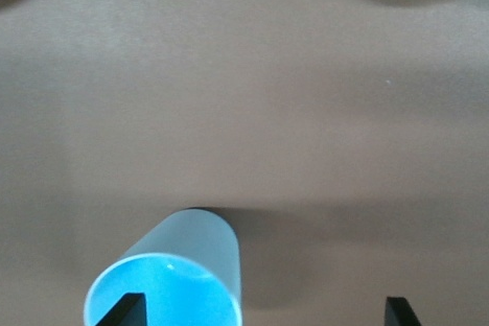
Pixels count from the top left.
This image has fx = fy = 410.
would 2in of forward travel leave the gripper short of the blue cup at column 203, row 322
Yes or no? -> yes
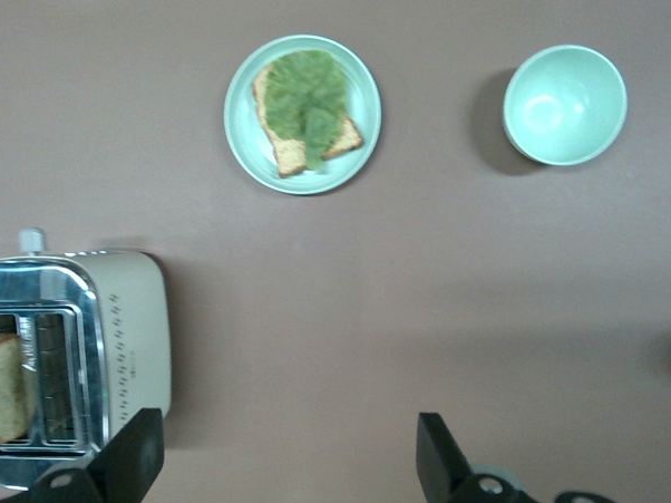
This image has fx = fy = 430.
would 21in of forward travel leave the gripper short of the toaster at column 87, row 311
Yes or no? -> no
